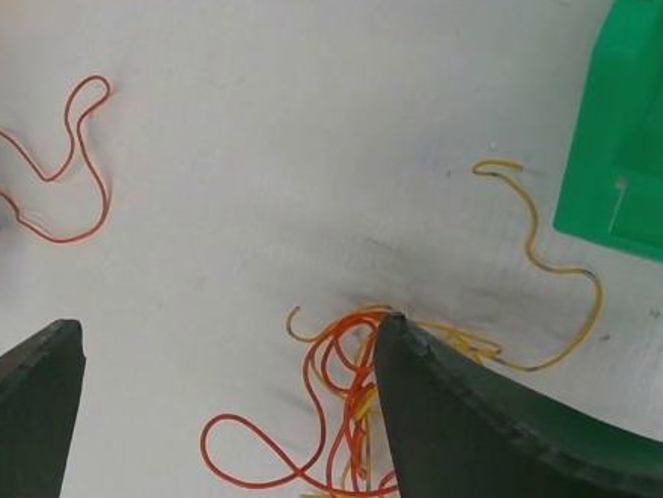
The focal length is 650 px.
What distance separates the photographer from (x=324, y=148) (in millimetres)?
276

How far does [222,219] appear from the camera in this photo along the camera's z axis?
0.960 ft

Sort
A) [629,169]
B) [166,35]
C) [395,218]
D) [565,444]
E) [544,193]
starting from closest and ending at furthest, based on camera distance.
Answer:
1. [565,444]
2. [629,169]
3. [544,193]
4. [395,218]
5. [166,35]

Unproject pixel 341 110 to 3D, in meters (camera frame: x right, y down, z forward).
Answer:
(0.003, -0.057, 0.274)

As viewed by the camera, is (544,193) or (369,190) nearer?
(544,193)

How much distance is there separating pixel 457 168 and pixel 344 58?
67 millimetres

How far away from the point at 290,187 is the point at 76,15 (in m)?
0.165

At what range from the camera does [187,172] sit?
0.989ft

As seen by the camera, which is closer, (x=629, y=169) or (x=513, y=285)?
(x=629, y=169)

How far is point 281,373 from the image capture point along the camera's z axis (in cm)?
27.7

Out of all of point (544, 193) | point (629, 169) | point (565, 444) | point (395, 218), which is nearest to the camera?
point (565, 444)

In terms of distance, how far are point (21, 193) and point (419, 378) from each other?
29.9 cm

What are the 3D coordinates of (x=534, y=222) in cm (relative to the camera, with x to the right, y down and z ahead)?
(7.0, -0.9, 24.3)

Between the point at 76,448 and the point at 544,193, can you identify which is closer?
the point at 544,193

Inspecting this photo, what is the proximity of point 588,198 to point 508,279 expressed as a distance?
56mm

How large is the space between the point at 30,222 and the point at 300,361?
177mm

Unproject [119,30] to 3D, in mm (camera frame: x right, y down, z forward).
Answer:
(-109, -112, 323)

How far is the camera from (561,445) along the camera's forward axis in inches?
3.14

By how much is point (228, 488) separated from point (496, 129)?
0.186 m

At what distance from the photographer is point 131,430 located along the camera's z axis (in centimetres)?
30.5

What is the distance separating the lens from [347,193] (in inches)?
10.66

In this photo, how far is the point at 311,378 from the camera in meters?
0.272

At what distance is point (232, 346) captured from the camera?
0.287 meters
